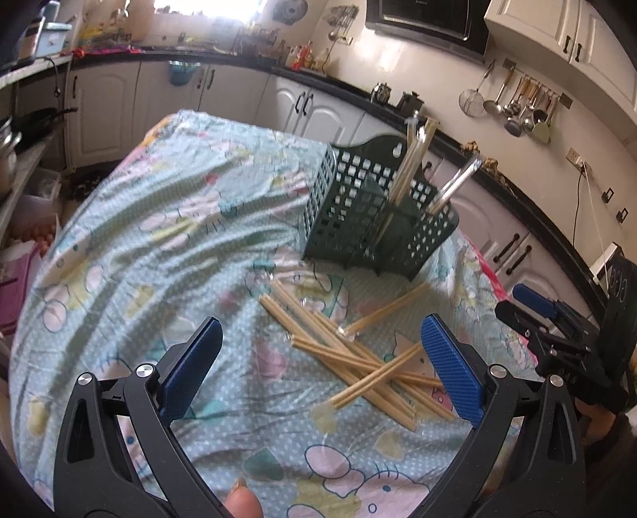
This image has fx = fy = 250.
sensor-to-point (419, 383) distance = 8 in
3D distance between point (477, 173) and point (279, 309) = 30 in
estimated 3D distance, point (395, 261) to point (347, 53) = 74 in
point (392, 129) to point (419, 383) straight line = 35 in
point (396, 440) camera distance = 6 in
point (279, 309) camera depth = 9 in
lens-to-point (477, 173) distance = 25 in
